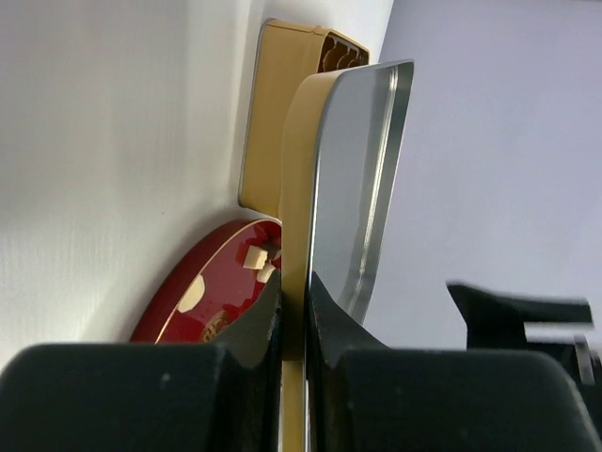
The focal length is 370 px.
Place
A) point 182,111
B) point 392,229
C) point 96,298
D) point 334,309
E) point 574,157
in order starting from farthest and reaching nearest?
point 392,229
point 574,157
point 182,111
point 96,298
point 334,309

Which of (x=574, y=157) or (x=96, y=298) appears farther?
(x=574, y=157)

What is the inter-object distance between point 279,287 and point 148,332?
0.20 meters

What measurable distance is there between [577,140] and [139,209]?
32.97 inches

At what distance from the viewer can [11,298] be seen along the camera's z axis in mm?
182

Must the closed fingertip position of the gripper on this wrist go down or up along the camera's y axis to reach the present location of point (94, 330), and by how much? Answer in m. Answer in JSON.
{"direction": "down", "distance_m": 0.049}

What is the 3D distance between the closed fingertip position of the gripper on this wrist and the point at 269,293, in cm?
4.0

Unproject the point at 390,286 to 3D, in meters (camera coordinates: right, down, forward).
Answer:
(0.236, 0.156, 0.982)

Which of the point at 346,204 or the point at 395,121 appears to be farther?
the point at 395,121

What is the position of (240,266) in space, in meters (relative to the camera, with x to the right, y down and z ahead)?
(-0.070, 0.043, 0.422)

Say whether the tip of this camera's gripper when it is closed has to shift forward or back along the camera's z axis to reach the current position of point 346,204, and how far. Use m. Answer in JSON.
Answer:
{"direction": "forward", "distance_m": 0.063}

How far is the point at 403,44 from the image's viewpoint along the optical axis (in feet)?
2.62

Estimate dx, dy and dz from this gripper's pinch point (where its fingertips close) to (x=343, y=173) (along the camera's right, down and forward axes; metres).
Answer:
(0.025, -0.047, 0.044)

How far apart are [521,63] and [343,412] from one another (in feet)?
2.93

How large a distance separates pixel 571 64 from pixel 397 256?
1.755 feet

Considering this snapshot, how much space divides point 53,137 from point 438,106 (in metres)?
0.79

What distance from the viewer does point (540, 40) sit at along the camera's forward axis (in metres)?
0.71

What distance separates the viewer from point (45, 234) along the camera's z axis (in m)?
0.19

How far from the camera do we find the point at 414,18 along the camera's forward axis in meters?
0.78

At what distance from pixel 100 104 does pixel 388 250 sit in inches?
33.03

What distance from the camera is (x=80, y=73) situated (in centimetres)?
17.9

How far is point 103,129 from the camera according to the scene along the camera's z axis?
0.20 meters

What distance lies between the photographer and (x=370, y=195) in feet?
0.84

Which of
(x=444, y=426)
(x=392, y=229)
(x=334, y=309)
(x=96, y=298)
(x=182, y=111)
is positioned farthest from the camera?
(x=392, y=229)

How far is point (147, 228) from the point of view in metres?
0.26

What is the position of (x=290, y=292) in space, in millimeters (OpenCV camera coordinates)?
(-4, 19, 112)

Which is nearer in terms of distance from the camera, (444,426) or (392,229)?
(444,426)
